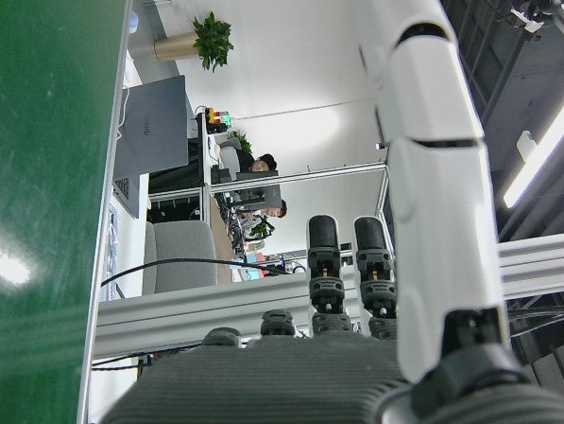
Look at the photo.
The spot at pixel <449, 367> is how far from the camera?
(A) 0.044 m
(B) 0.083 m
-> B
Estimate the camera's range to the spot at pixel <471, 397>.
(A) 0.466 m
(B) 0.142 m
(C) 0.078 m
(D) 0.257 m
-> C
Which is the more distant of the spot at pixel <192, 301> and the spot at pixel <398, 291>?
(A) the spot at pixel <192, 301>
(B) the spot at pixel <398, 291>
-> A
Which is nearer to us in this shot, the spot at pixel <533, 254> or the spot at pixel <460, 255>?
(A) the spot at pixel <533, 254>
(B) the spot at pixel <460, 255>
-> B
For the log: distance between the spot at pixel <460, 255> and the spot at pixel <533, 254>?
(A) 0.248 m
(B) 0.486 m
-> B
Report the depth value at the spot at pixel <480, 317>.
(A) 0.048 m
(B) 0.028 m
(C) 0.146 m
(D) 0.084 m
-> D
